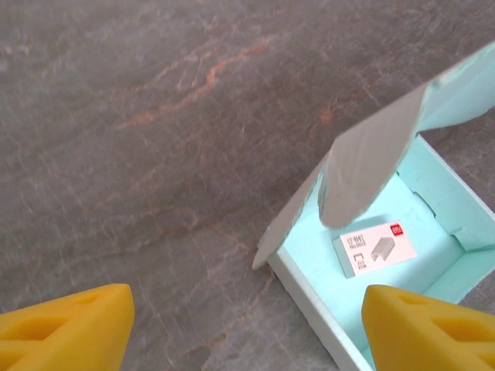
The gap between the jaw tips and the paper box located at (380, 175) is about 5.4 centimeters.
